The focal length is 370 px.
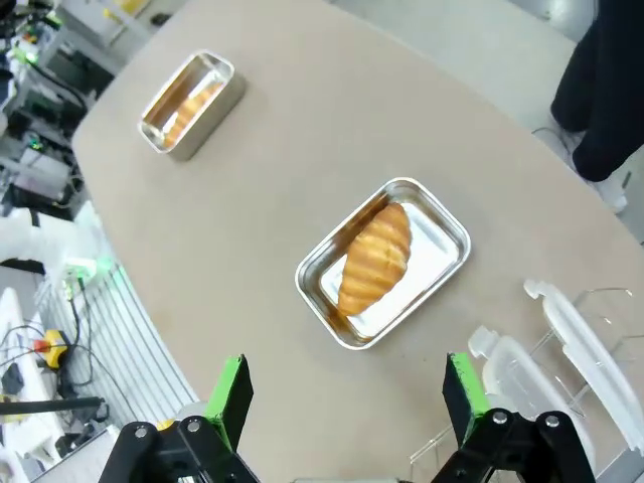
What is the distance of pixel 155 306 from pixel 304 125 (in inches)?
16.19

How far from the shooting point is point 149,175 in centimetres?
70.1

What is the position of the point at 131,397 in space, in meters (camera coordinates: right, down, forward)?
(-0.447, 0.353, 0.772)

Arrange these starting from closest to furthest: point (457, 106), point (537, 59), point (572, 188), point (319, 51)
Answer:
1. point (572, 188)
2. point (457, 106)
3. point (319, 51)
4. point (537, 59)

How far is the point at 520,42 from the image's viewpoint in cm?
119.7

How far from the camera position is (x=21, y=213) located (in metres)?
0.793

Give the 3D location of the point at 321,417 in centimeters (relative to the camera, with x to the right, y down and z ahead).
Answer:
(0.9, 21.5, 45.0)

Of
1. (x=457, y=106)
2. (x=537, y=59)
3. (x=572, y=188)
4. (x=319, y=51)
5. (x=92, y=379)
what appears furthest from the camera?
(x=537, y=59)

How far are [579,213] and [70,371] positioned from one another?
1.317 metres

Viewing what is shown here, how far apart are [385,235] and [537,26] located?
1512mm

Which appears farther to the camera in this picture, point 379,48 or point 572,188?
point 379,48

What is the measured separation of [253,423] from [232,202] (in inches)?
13.48

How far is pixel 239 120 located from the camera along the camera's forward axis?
0.600 m

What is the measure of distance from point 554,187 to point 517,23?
1399mm

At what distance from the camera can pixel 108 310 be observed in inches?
33.07

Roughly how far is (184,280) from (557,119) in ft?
4.038

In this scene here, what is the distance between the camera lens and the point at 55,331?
39.69 inches

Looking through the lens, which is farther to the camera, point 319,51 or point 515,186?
point 319,51

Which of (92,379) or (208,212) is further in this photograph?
(92,379)

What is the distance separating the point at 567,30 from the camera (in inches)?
43.37

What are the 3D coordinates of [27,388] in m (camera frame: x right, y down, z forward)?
(-1.048, 0.495, 0.979)

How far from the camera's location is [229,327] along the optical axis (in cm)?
54.0

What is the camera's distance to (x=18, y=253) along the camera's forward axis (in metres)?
0.791
